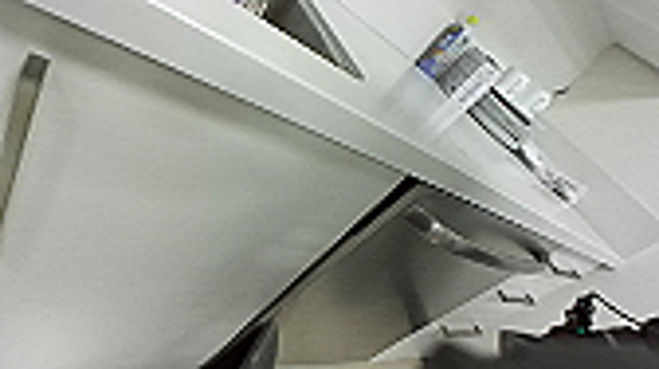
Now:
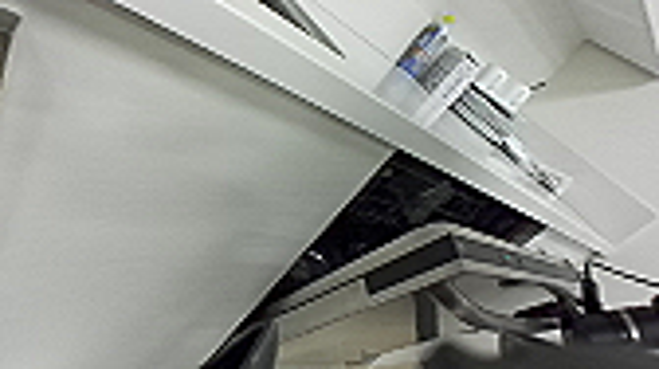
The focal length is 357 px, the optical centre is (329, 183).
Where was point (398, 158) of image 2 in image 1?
[408, 182]
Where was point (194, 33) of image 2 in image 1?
[218, 78]
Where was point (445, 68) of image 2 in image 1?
[465, 71]
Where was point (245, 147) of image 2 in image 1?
[261, 169]
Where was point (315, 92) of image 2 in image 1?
[332, 126]
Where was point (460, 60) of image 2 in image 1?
[481, 64]
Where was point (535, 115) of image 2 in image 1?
[555, 119]
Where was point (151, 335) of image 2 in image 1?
[165, 328]
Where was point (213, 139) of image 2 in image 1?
[232, 163]
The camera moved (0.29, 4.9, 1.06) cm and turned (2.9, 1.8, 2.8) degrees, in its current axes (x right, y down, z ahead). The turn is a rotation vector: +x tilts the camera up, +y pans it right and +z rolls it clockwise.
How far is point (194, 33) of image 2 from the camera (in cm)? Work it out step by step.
In image 1: (218, 78)
Lens distortion: small
Corrected for the turn = (218, 78) rotated by (-2.9, -1.8, -2.8) degrees = (203, 102)
Disparity in y = 102 − 33 = 69 px
Pixels from centre = 102 − 183 = -81 px
Depth = (focal length × move down − pixels from centre × move ahead) / disparity = (357 × 4.9 − (-81) × 1.06) / 69 = (1749.3 − (-85.86)) / 69 = 1835.16 / 69 = 26.6 cm
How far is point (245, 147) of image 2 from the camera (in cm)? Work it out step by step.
In image 1: (261, 169)
Lens distortion: small
Corrected for the turn = (261, 169) rotated by (-2.9, -1.8, -2.8) degrees = (249, 191)
Disparity in y = 191 − 147 = 44 px
Pixels from centre = 191 − 183 = 8 px
Depth = (focal length × move down − pixels from centre × move ahead) / disparity = (357 × 4.9 − 8 × 1.06) / 44 = (1749.3 − 8.48) / 44 = 1740.82 / 44 = 39.6 cm
